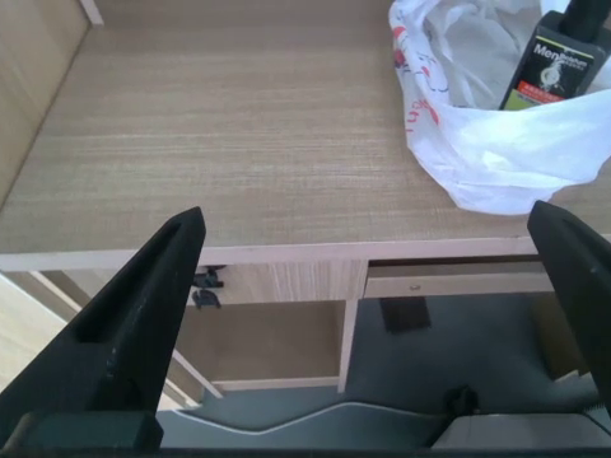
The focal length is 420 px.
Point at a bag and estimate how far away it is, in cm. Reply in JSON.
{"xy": [502, 157], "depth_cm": 30.8}
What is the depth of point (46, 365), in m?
0.074
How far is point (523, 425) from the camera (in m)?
0.915
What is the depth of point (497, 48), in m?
0.475
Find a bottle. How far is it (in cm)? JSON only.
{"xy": [570, 48], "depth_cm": 34.1}
